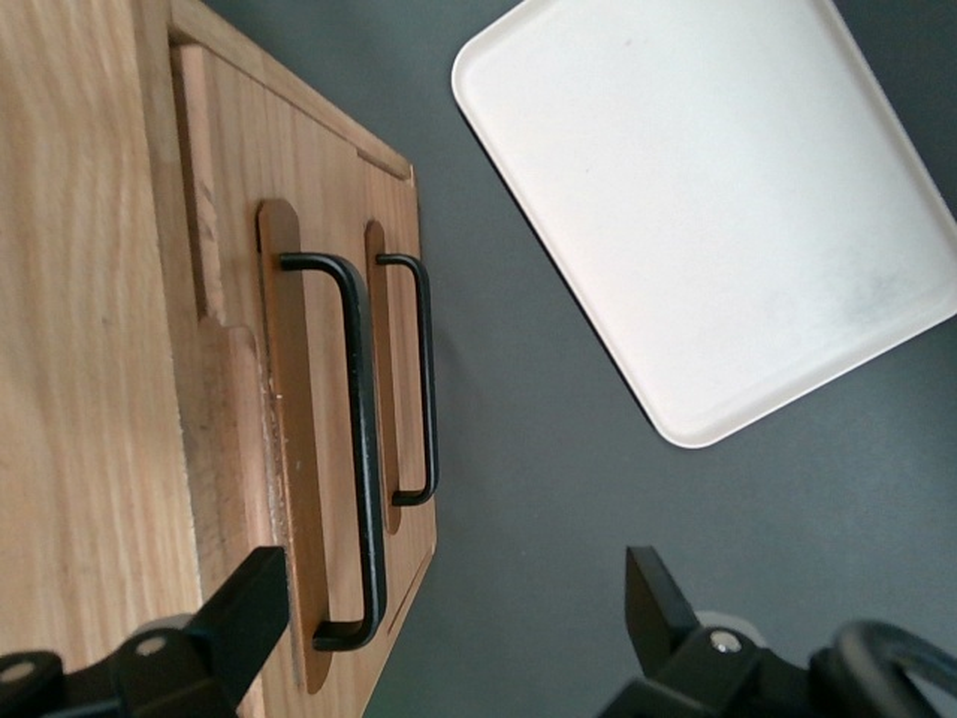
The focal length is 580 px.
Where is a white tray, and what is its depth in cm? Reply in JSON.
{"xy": [712, 168], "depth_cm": 45.3}
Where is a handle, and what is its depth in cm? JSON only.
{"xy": [334, 634], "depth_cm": 25.0}
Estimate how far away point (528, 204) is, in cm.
47.5
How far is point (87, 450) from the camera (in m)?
0.182
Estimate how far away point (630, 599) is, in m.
0.135
